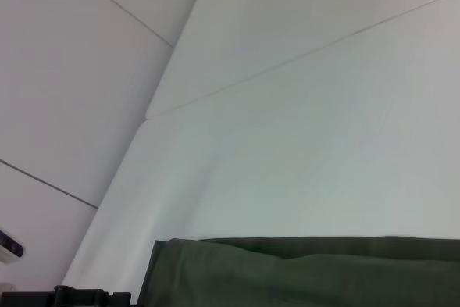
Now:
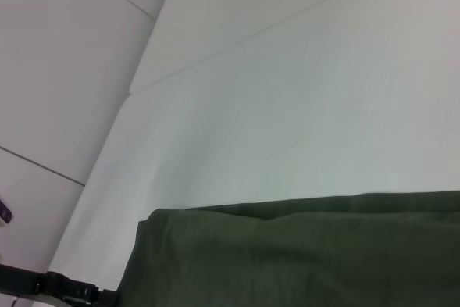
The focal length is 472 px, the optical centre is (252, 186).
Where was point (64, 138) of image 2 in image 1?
[79, 161]
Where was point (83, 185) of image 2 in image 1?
[96, 208]
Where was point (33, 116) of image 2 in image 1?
[49, 138]
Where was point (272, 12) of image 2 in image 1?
[291, 47]
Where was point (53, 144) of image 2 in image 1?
[68, 166]
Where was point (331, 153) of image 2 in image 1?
[351, 193]
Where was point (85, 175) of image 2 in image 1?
[98, 197]
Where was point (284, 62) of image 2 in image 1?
[304, 98]
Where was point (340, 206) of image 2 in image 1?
[362, 249]
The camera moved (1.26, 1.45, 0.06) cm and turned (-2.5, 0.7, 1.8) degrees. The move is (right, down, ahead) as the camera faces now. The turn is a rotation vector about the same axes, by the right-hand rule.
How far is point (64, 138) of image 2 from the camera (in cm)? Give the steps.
Same point in image 1: (79, 161)
Lens distortion: small
Corrected for the turn = (79, 161) rotated by (2.5, -0.7, -1.8) degrees = (71, 146)
Shift in y = 146 - 138 = 8 px, too small to triangulate
Depth by eye ≈ 92.7 cm
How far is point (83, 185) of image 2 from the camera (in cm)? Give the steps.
Same point in image 1: (96, 208)
Lens distortion: small
Corrected for the turn = (96, 208) rotated by (2.5, -0.7, -1.8) degrees = (90, 192)
Shift in x = 90 - 83 = 7 px, too small to triangulate
Depth by eye ≈ 95.0 cm
